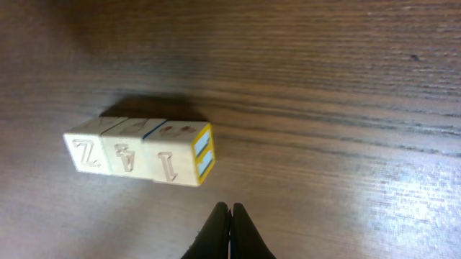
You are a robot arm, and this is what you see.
Query: If every pixel's x were replaced by width minus x, which side would the pale block at pixel (82, 139) land on, right or left?
Result: right
Query: If the photo is rotated 180 degrees, on which side of the cube at pixel (178, 147) does the pale block at pixel (82, 139) appear, right or left?
Result: right
